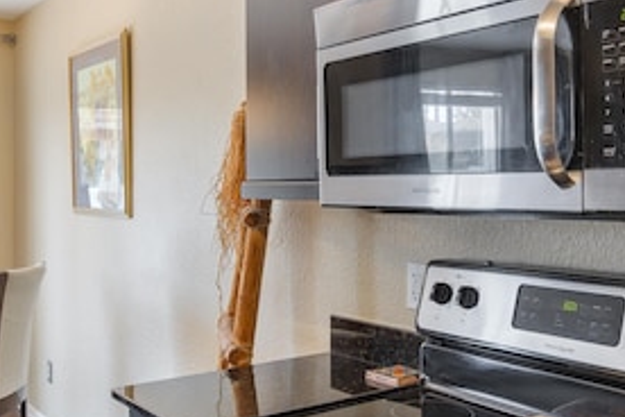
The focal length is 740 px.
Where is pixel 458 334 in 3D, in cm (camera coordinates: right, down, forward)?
(29, 25, 148)

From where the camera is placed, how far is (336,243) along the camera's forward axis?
1998 mm

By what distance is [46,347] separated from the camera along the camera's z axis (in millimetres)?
4220

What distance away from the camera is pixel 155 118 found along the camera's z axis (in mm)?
2945

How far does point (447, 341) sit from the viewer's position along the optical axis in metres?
1.51

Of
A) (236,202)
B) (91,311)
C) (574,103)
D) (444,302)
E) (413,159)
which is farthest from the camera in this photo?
(91,311)

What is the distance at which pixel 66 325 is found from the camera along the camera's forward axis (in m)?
3.90

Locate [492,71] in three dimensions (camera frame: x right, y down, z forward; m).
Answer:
(0.27, -0.21, 1.12)

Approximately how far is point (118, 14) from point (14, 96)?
5.73 ft

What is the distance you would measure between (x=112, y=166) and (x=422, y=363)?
7.00 feet

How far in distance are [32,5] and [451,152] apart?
3801mm

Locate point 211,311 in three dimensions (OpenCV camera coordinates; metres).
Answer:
(-0.35, 0.36, 2.59)

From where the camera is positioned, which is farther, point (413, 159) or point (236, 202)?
point (236, 202)

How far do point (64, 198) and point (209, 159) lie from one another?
65.8 inches

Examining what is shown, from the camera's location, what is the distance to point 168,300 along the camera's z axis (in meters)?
2.87

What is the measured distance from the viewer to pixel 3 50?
4.68 metres

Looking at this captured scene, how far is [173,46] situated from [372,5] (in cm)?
163

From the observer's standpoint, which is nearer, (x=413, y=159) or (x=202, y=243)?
(x=413, y=159)

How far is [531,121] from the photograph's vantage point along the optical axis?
1058 mm

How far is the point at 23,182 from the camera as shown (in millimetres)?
4566

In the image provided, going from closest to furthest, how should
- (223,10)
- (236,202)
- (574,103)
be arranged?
(574,103) < (236,202) < (223,10)

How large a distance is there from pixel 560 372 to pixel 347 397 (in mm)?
439

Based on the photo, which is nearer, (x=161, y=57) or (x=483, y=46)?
(x=483, y=46)
